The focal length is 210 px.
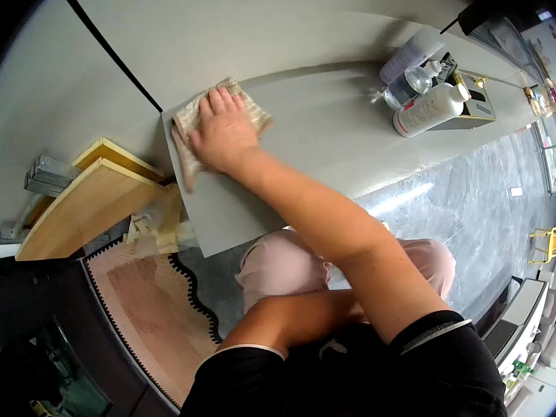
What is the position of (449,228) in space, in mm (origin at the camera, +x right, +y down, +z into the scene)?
(948, 106, 904)

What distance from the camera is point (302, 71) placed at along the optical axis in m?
0.374

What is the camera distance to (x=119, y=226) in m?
0.703

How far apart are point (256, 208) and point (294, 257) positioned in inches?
3.91

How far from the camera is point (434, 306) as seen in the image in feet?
0.569

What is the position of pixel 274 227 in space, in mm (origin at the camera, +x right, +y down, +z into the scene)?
(-6, 30, 337)

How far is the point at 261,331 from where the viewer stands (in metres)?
0.220

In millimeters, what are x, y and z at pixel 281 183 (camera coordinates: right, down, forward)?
(4, -32, 276)

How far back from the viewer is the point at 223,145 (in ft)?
0.940

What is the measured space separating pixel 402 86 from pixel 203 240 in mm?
496

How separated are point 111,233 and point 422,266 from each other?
1.055 meters

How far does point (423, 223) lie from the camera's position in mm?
863

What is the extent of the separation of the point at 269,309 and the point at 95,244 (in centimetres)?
88.6

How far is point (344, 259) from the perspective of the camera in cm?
26.5

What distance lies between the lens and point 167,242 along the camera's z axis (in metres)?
0.666

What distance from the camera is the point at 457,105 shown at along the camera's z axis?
0.219m
